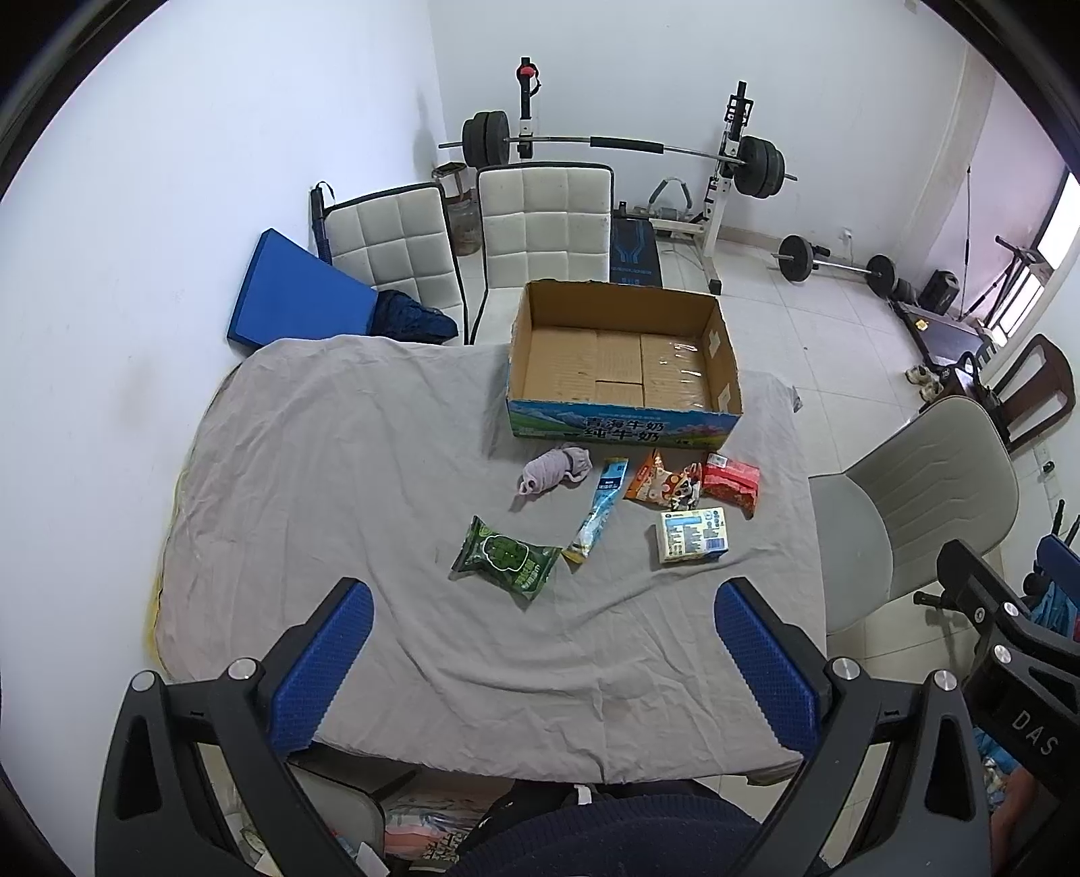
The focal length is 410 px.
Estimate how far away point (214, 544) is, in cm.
52.4
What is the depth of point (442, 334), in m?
1.12
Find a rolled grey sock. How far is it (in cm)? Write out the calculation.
Pixel: (554, 469)
Edges: (520, 479), (590, 460)
Apparent size = sqrt((590 - 520)**2 + (479 - 460)**2) = 73 px
Real size ~ 10.1 cm
Distance from the camera = focal length * real size / apparent size = 410 * 10.1 / 73 = 56.7 cm
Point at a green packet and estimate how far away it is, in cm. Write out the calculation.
Pixel: (506, 555)
Edges: (464, 542), (548, 575)
Apparent size = sqrt((548 - 464)**2 + (575 - 542)**2) = 90 px
Real size ~ 11.6 cm
Distance from the camera = focal length * real size / apparent size = 410 * 11.6 / 90 = 52.8 cm
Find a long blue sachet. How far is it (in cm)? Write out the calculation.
Pixel: (599, 513)
Edges: (572, 561), (623, 459)
Apparent size = sqrt((623 - 572)**2 + (561 - 459)**2) = 114 px
Real size ~ 16.3 cm
Distance from the camera = focal length * real size / apparent size = 410 * 16.3 / 114 = 58.6 cm
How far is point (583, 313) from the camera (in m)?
0.69
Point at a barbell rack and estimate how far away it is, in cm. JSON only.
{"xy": [622, 145], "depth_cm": 143.4}
